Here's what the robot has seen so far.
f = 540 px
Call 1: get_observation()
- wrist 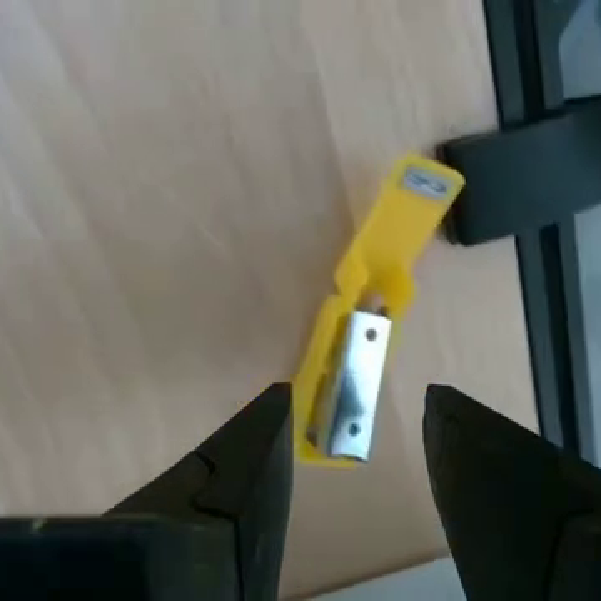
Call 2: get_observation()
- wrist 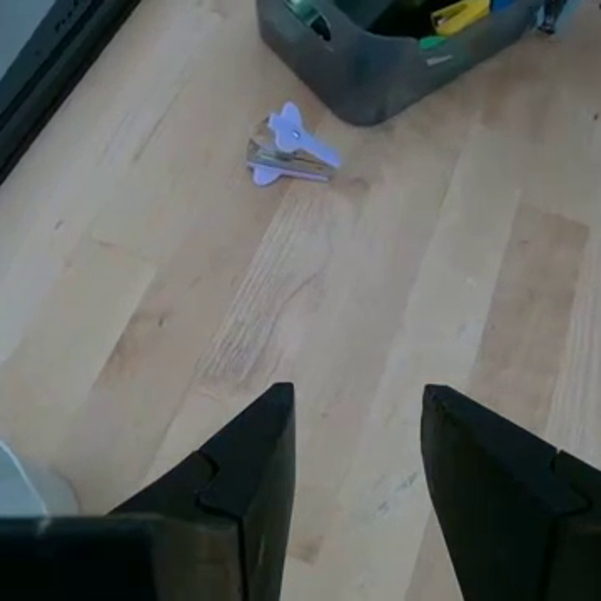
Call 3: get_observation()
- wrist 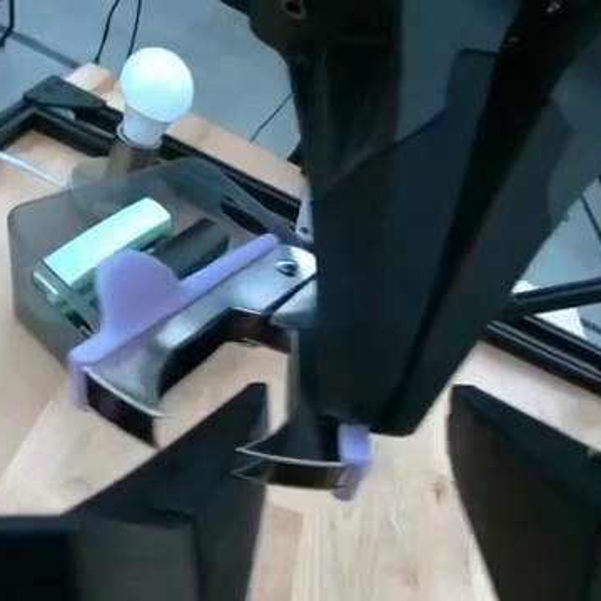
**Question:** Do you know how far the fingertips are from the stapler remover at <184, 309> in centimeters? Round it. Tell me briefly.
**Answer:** Estimated at 4cm.

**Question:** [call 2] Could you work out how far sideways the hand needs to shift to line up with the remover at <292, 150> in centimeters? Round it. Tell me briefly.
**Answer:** Just about 2cm to the left.

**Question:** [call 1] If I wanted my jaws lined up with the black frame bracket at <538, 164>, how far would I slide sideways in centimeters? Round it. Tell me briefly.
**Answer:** Approximately 5cm to the right.

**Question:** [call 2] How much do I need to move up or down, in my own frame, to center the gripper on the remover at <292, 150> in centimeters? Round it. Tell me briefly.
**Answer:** Just 3cm up.

